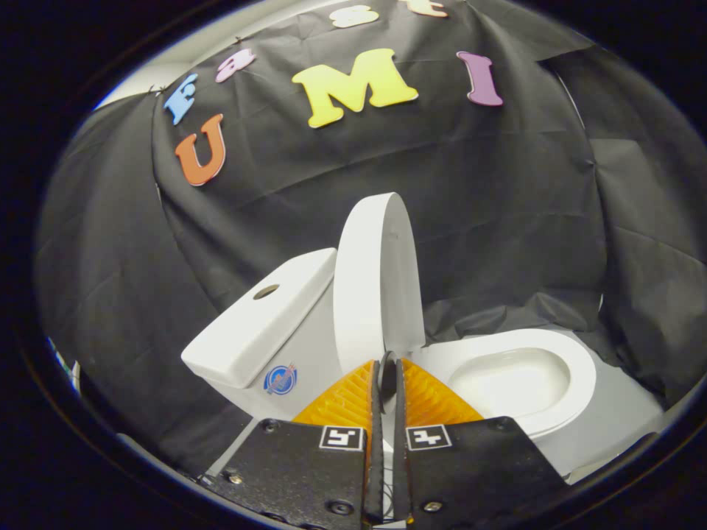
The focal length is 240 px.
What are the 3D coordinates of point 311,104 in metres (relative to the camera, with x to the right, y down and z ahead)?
(-0.189, -0.684, 0.674)

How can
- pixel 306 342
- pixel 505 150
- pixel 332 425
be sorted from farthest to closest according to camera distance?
pixel 505 150 → pixel 306 342 → pixel 332 425

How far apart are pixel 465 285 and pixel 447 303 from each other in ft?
0.44

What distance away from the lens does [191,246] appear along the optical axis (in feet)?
3.29

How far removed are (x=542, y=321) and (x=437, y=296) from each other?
2.011 ft

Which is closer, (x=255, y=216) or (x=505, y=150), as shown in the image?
(x=505, y=150)

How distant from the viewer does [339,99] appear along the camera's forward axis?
64.6cm

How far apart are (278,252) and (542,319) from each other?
1.35 metres

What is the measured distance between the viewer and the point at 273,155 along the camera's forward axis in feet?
2.66

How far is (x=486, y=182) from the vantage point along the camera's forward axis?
2.415 feet

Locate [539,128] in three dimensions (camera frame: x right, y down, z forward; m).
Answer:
(0.664, -0.612, 0.525)

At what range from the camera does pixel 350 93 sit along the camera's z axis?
62.8 cm

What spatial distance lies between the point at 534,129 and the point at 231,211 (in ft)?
4.29

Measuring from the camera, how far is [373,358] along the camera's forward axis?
0.14 m

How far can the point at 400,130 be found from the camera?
0.70m

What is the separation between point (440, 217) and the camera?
85.0 centimetres

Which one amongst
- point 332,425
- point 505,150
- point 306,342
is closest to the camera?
point 332,425

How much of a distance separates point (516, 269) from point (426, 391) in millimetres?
1047

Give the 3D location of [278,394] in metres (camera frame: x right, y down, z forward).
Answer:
(-0.095, 0.170, 0.228)

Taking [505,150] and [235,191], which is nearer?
[505,150]

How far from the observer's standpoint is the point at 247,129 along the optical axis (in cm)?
75.4

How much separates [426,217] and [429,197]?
0.296 ft
